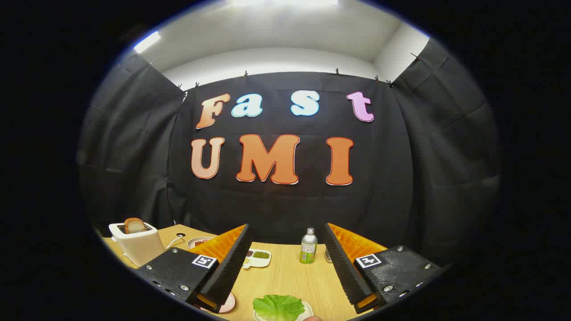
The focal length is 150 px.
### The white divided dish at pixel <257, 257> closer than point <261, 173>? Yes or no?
Yes

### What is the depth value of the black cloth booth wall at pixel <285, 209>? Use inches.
Roughly 31.2 in

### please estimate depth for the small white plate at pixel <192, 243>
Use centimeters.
Roughly 48.3 cm

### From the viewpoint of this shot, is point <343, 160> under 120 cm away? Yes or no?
Yes

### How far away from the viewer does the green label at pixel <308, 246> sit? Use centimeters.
Roughly 43.3 cm

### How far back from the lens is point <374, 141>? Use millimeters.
Roughly 826 mm

